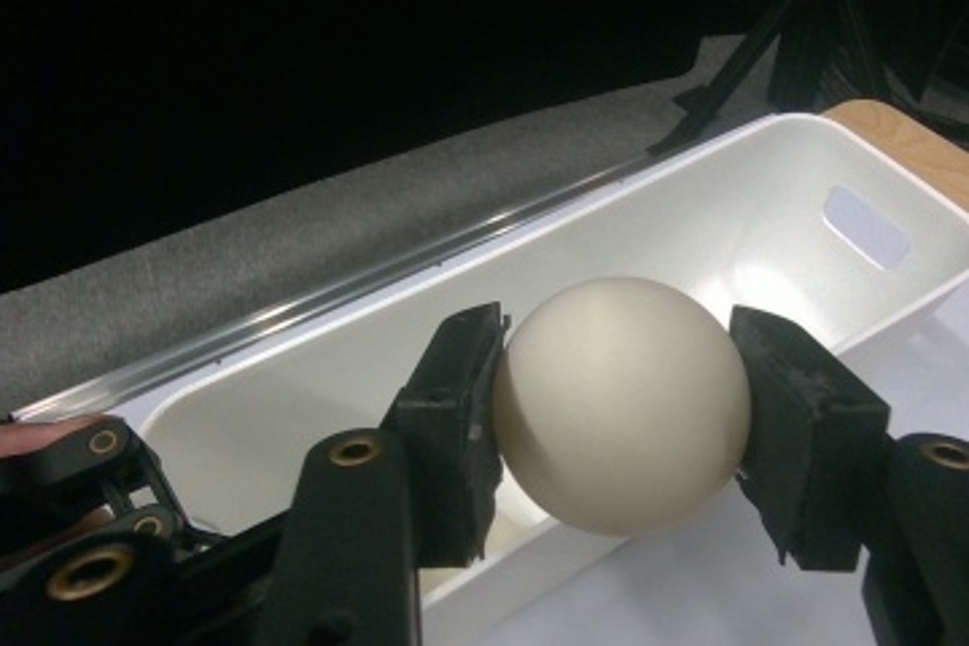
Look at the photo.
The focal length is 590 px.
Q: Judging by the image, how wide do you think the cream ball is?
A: Roughly 3.7 centimetres
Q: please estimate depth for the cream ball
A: Roughly 8.1 centimetres
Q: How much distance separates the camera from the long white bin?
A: Roughly 28.8 centimetres
